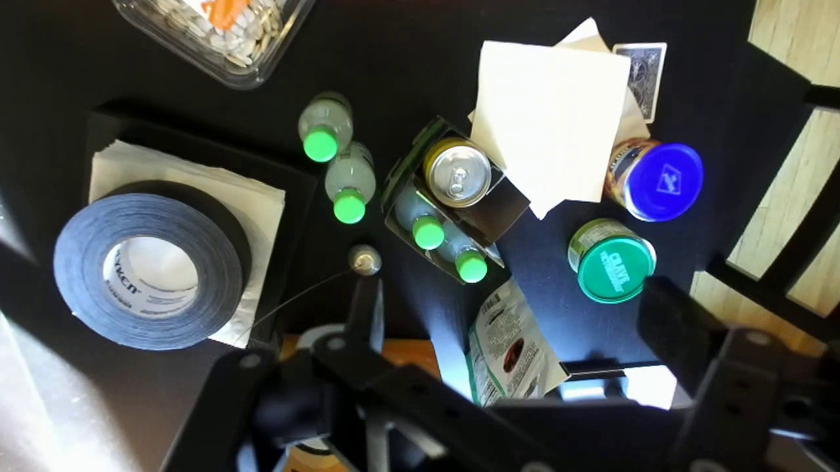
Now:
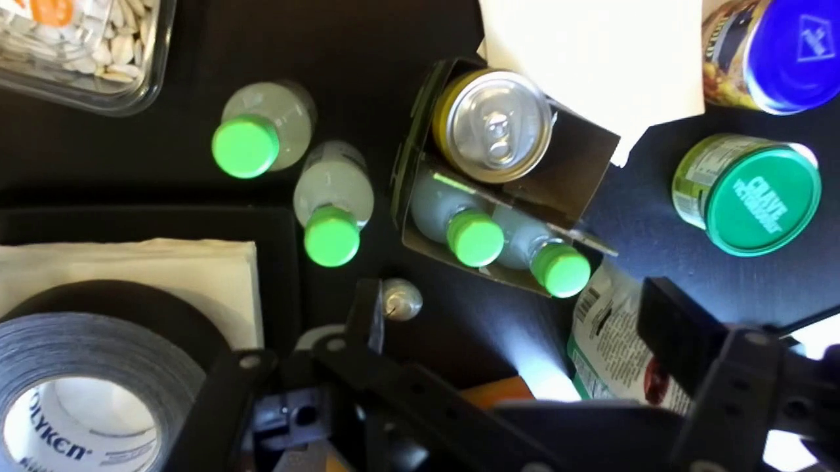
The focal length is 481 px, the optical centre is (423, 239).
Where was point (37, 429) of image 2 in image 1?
[115, 265]
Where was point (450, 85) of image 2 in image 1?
[441, 141]
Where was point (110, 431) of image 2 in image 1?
[152, 283]
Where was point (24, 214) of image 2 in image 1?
[142, 125]
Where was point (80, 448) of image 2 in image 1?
[134, 287]
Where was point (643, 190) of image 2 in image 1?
[550, 239]
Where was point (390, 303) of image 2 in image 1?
[359, 260]
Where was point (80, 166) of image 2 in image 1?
[182, 102]
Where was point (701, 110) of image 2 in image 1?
[597, 199]
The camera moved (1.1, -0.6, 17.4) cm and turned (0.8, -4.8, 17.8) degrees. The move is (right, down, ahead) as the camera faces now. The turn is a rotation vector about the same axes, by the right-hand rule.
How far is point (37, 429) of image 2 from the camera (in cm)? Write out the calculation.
Same point in image 1: (115, 265)
Lens distortion: small
With the camera's turn undone = (115, 265) rotated by (-0.8, 4.8, -17.8) degrees = (190, 353)
Disparity in x = 190 − 37 = 153 px
Pixels from centre = 190 − 423 = -233 px
Depth = (focal length × move right − pixels from centre × move ahead) / disparity = (481 × 1.1 − (-233) × 17.4) / 153 = (529.1 − (-4054.2)) / 153 = 4583.3 / 153 = 30.0 cm
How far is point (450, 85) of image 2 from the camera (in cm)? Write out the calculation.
Same point in image 1: (441, 141)
Lens distortion: small
With the camera's turn undone = (441, 141) rotated by (-0.8, 4.8, -17.8) degrees = (451, 140)
Disparity in y = 140 − 85 = 55 px
Pixels from centre = 140 − 239 = -99 px
Depth = (focal length × move down − pixels from centre × move ahead) / disparity = (481 × (-0.6) − (-99) × 17.4) / 55 = (-288.6 − (-1722.6)) / 55 = 1434 / 55 = 26.1 cm
